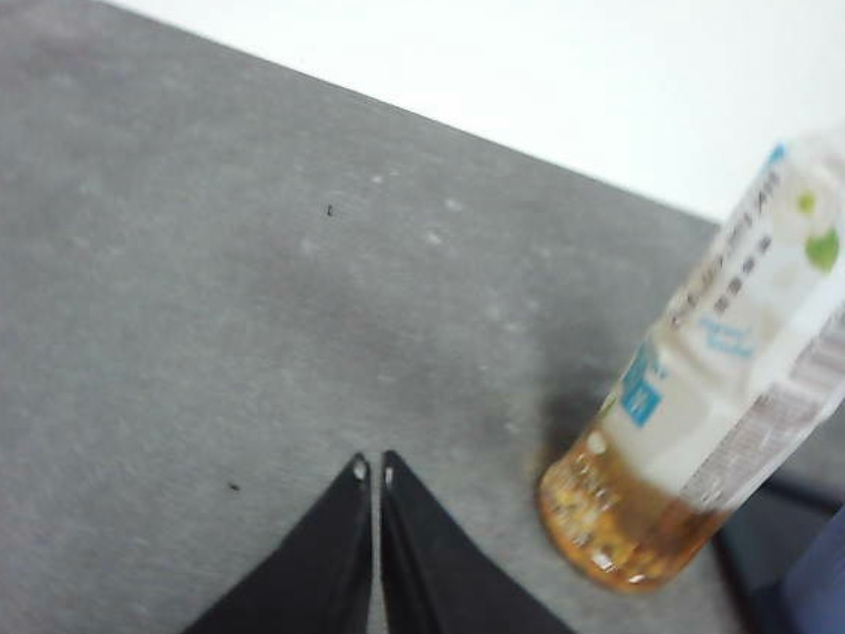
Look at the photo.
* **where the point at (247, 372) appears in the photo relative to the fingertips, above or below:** Above.
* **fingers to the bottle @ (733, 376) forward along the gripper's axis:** 98 millimeters.
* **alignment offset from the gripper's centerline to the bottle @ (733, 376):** Right 116 millimeters; down 29 millimeters.
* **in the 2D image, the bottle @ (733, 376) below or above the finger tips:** Above.
